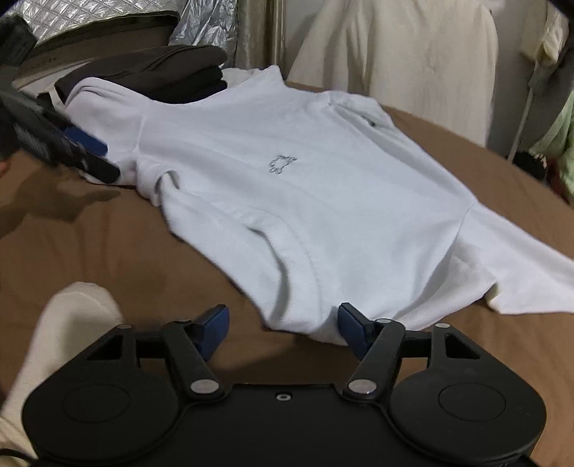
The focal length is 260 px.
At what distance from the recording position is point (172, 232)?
22.9 cm

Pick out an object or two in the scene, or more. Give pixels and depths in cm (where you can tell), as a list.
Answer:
- white sock (68,323)
- silver quilted sheet (72,18)
- brown bed cover (118,247): 21.3 cm
- white T-shirt (287,200)

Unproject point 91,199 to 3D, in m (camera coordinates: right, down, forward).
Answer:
(-0.232, -0.059, 0.260)

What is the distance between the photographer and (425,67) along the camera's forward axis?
25.29 inches

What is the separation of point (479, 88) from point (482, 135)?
16.9cm

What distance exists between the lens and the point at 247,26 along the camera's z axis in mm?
974

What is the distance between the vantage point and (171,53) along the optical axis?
16.48 inches

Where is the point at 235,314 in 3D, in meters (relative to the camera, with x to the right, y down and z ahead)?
(-0.032, 0.047, 0.181)

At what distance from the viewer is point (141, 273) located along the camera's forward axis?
7.72 inches

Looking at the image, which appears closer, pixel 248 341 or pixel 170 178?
pixel 248 341

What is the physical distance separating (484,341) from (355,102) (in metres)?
0.552

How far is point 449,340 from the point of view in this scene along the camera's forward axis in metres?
0.074

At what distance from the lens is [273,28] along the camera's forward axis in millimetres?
1031

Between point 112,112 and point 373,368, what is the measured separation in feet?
1.380

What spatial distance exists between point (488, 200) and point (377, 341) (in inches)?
18.08

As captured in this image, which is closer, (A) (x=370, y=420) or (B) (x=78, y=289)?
(A) (x=370, y=420)

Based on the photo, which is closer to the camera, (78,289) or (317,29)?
(78,289)

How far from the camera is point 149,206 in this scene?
255mm
